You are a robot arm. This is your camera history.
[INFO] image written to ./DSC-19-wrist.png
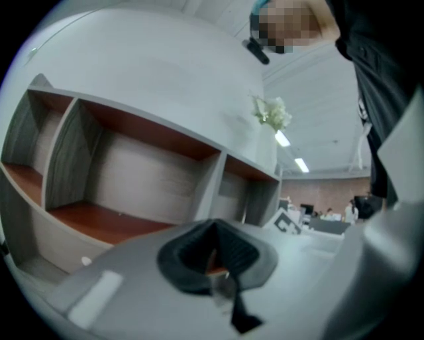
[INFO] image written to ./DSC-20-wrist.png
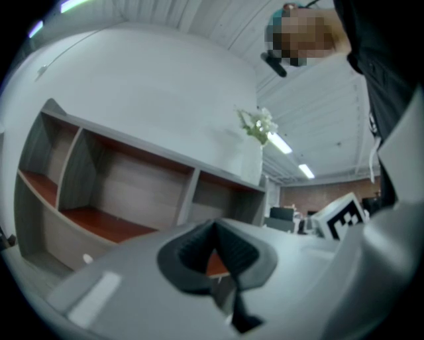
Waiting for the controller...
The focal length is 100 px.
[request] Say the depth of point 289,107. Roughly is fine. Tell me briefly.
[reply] I'd say 131 cm.
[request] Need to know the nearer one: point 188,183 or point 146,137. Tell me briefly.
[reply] Point 188,183 sits closer.
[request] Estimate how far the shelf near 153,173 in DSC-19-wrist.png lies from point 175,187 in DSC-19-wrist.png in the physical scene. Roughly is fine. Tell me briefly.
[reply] Estimated: 7 cm.
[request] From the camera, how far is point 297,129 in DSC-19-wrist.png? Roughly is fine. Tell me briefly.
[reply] Roughly 180 cm from the viewpoint.
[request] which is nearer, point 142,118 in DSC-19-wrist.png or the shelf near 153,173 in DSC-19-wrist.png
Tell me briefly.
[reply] Point 142,118 in DSC-19-wrist.png, by the look of it.
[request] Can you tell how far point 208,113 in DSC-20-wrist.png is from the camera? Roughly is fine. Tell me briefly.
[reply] Around 44 cm.
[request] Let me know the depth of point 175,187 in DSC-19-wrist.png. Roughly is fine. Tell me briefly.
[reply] About 26 cm.
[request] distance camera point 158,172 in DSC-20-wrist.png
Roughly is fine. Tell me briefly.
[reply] I'd estimate 29 cm.
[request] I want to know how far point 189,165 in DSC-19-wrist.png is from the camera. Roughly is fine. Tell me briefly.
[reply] Close to 28 cm.
